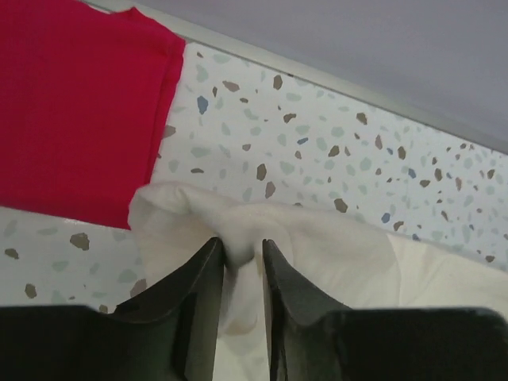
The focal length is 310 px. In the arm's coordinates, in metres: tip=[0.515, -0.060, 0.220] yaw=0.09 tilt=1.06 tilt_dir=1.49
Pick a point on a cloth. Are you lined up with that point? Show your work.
Cloth: at (89, 75)
Going straight down, the gripper lands at: (196, 248)
Gap right in the image: about -0.115 m
Gap up in the image: about 0.165 m
Image right, in the arm's axes = (cos(yaw), sin(yaw)) = (cos(0.09), sin(0.09)) = (0.996, 0.090)
Image up, in the arm's axes = (-sin(yaw), cos(yaw)) = (-0.090, 0.996)
Move = gap right * image right + gap up * image up = -0.115 * (0.996, 0.090) + 0.165 * (-0.090, 0.996) = (-0.129, 0.154) m
New position = tip + move = (0.515, -0.060) + (-0.129, 0.154) = (0.386, 0.094) m
Length of the move = sqrt((-0.129)^2 + 0.154^2) = 0.201 m
Lined up (within 0.02 m)? 0.201 >= 0.02, so no
